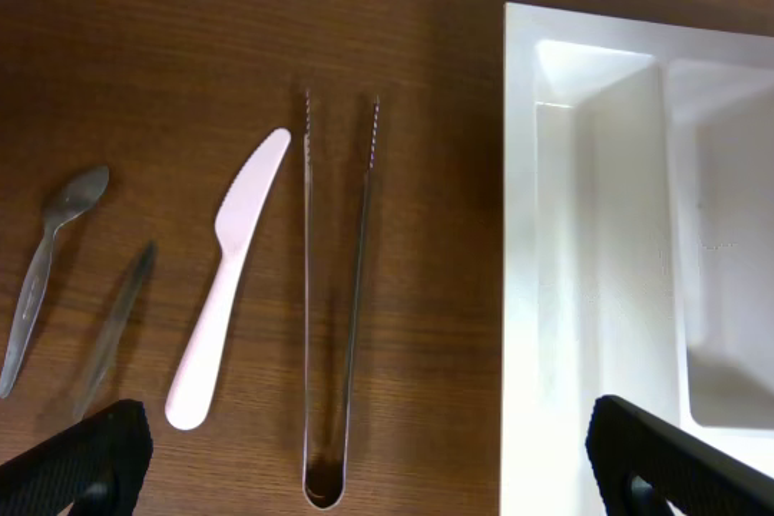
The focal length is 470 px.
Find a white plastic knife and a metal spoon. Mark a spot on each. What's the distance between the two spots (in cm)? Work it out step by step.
White plastic knife: at (242, 207), depth ≈ 26.2 cm
Metal spoon: at (76, 198), depth ≈ 25.5 cm
Difference in the image plane ≈ 9.0 cm
Depth difference = 26.2 - 25.5 = 0.7 cm
Straight-line distance = √(difference in the image plane² + depth difference²) = √(9.0² + 0.7²) = 9.0 cm
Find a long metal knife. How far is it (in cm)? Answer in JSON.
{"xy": [102, 359], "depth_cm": 24.3}
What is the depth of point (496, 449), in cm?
25.7
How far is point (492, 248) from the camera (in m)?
0.277
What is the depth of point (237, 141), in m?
0.272
